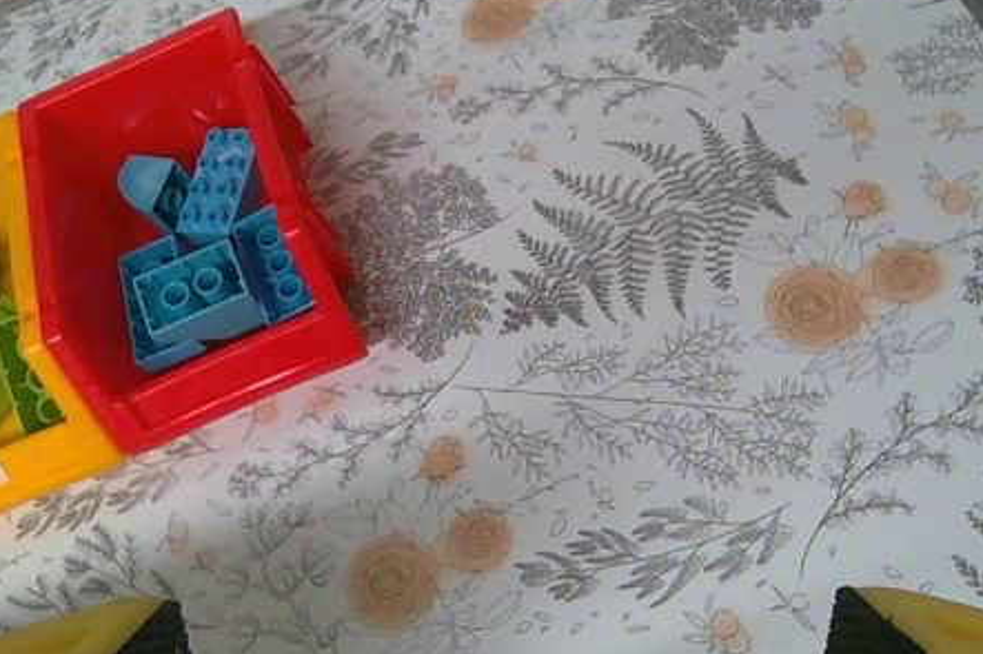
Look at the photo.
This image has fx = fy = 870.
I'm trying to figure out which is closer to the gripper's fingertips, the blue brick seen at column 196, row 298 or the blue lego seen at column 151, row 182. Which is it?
blue brick
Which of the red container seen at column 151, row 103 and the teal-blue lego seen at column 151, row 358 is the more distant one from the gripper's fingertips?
red container
